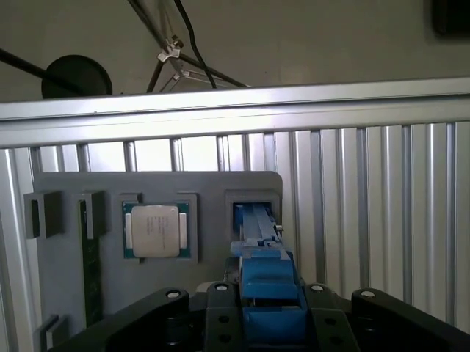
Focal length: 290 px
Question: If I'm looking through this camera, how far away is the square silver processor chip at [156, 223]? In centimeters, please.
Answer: Roughly 23.1 centimeters from the viewpoint.

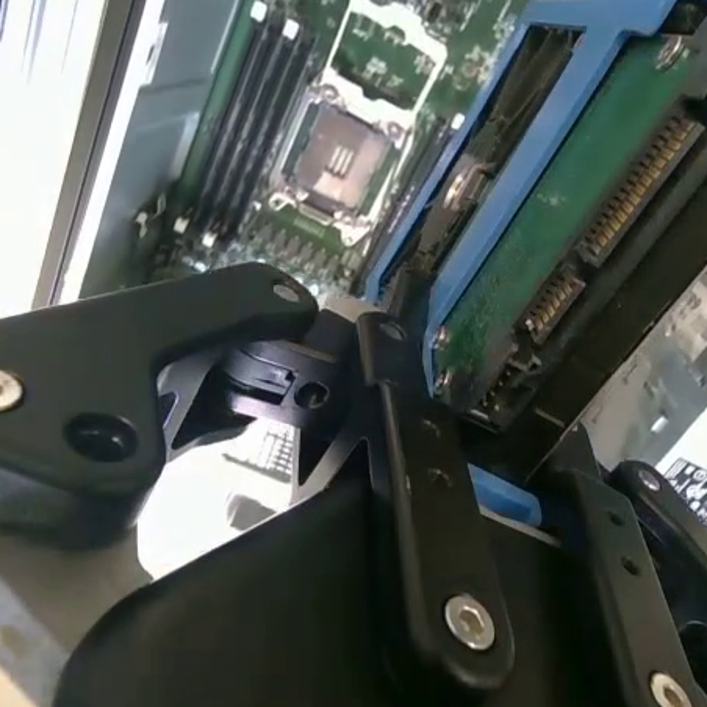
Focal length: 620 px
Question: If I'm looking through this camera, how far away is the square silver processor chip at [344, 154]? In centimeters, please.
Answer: Roughly 42.5 centimeters from the viewpoint.

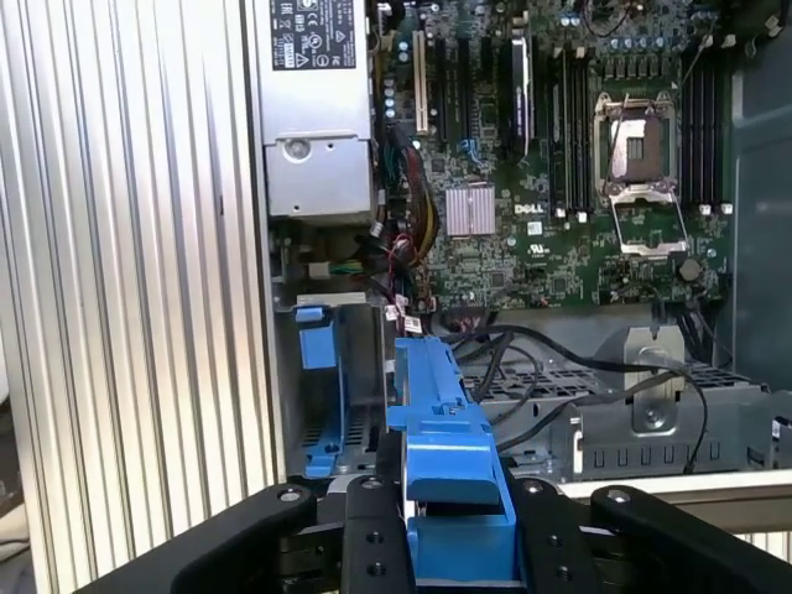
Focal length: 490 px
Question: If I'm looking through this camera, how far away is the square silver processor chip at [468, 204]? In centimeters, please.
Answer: Roughly 45.3 centimeters from the viewpoint.

